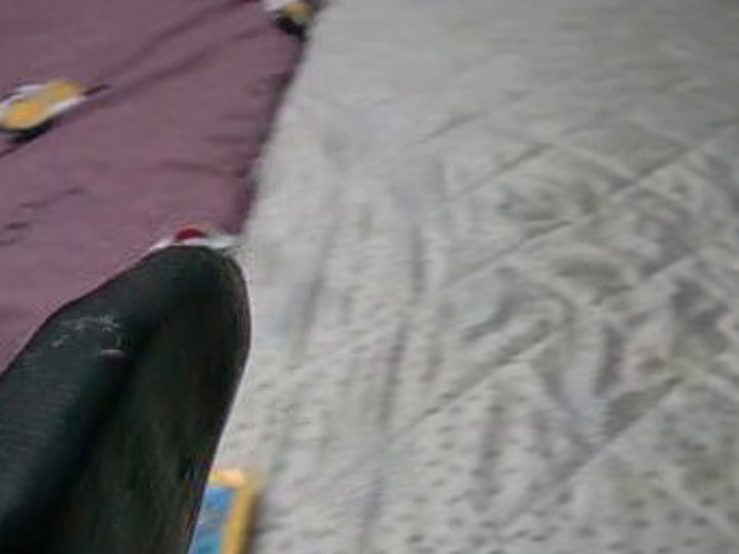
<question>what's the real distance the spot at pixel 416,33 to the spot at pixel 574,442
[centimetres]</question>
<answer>around 63.7 centimetres</answer>
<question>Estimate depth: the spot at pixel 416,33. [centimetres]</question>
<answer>around 103.4 centimetres</answer>
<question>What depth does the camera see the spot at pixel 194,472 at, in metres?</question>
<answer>around 0.093 metres</answer>
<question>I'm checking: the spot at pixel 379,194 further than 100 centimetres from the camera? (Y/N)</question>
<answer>N</answer>
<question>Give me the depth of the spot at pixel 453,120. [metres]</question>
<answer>around 0.868 metres</answer>
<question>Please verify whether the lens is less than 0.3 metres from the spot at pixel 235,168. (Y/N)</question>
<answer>N</answer>
